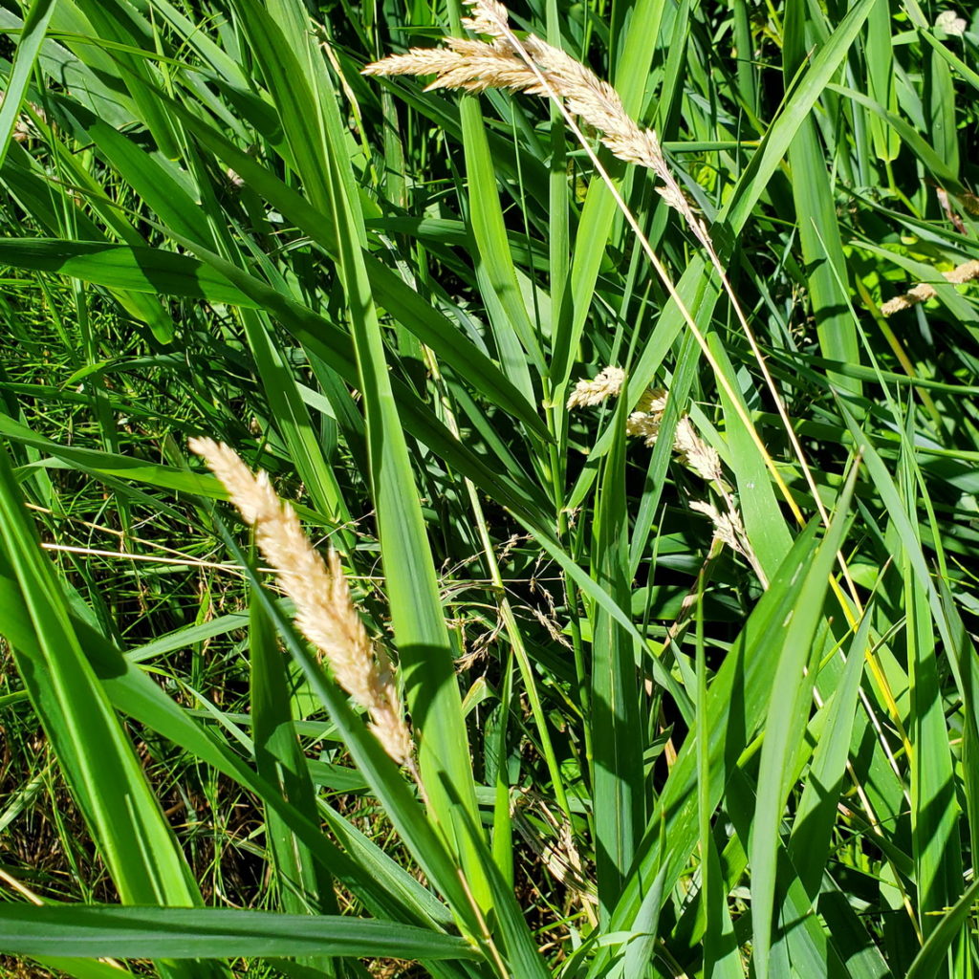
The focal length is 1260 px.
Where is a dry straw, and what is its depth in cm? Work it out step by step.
Pixel: (315, 598)
Endpoints: (209, 439), (409, 762)
Size in the image = sqrt((409 - 209)**2 + (762 - 439)**2) = 380 px
Actual size ~ 12.0 cm
Distance from the camera = focal length * actual size / size in the image = 1260 * 12.0 / 380 = 39.8 cm
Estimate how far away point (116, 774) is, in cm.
46.8
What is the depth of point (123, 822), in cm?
46.7
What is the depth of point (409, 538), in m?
0.503
